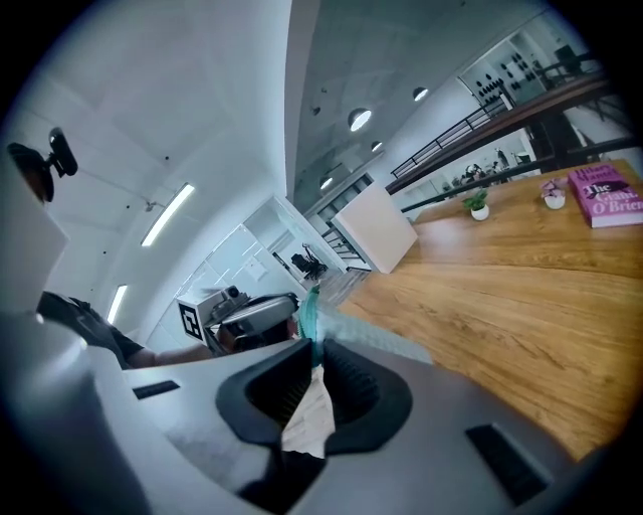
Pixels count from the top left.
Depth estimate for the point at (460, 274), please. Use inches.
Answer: About 12.4 inches.
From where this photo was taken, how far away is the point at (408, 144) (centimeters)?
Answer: About 410.0 centimeters.
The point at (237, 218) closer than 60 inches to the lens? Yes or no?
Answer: No.
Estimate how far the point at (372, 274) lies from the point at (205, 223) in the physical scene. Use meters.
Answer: About 3.337 meters.
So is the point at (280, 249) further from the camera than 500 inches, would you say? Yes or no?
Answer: No.
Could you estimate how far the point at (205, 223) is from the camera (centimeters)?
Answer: About 260.9 centimeters.
